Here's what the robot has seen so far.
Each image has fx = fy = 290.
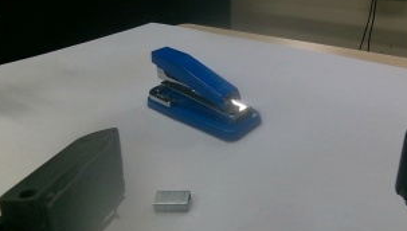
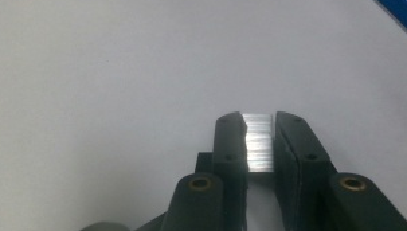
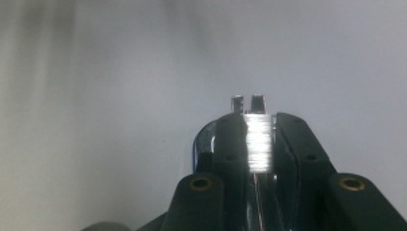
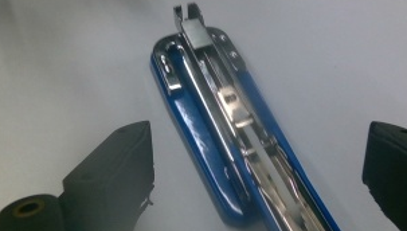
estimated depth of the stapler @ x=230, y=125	5.7 inches
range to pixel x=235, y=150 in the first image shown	10.0 inches
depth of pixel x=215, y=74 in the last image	6.4 inches
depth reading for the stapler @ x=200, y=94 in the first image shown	11.3 inches
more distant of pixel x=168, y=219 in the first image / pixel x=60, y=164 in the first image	pixel x=168, y=219 in the first image
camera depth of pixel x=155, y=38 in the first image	23.2 inches
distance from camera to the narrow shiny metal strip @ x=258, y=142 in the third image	3.7 inches
